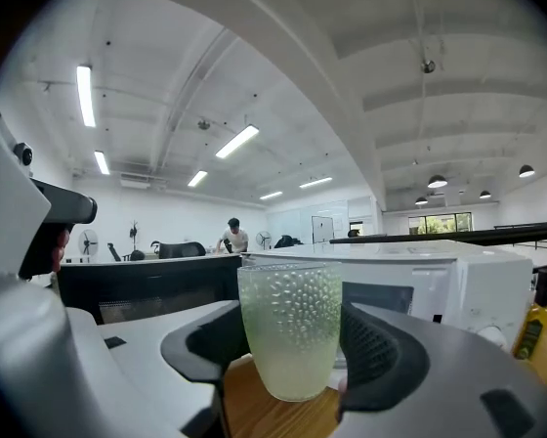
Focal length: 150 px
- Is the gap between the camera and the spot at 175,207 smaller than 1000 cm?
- Yes.
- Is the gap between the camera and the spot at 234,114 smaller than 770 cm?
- Yes.
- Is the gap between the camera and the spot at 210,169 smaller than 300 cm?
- No.
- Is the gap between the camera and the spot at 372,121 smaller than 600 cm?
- Yes.
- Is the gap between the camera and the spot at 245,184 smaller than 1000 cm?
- Yes.
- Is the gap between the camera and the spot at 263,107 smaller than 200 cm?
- No.
